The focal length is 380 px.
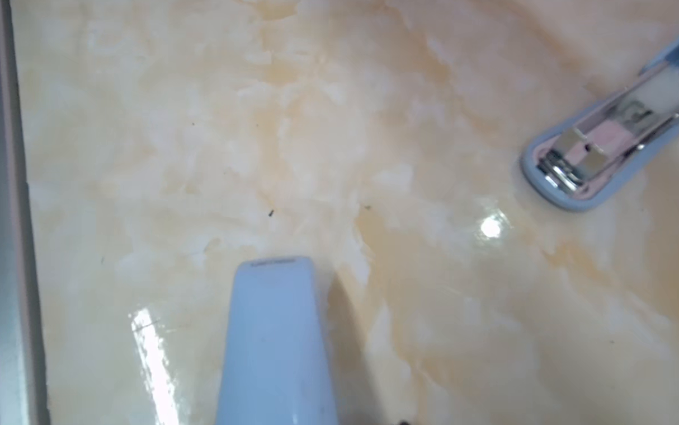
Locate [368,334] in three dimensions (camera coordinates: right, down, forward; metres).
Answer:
(0.008, 0.034, 0.111)

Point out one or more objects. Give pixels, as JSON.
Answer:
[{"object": "closed light-blue stapler", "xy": [279, 388]}]

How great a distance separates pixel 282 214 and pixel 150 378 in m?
0.062

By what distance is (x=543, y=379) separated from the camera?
0.354 feet

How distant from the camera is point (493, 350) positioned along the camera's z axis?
0.111 metres

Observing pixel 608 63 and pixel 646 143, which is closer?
pixel 646 143

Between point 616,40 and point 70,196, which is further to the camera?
point 616,40

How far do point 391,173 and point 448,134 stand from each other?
0.090 ft

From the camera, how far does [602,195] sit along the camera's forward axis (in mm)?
130

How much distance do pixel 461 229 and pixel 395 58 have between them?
0.250 ft

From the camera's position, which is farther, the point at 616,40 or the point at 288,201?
the point at 616,40

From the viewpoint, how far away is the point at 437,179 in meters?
0.137

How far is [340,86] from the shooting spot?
15.5 centimetres

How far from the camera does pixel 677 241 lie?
0.424 ft

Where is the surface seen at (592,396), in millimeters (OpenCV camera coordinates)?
(68, 47, 107)

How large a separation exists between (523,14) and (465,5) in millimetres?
25

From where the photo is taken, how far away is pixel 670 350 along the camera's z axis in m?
0.114

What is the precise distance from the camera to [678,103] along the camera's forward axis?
0.134 meters
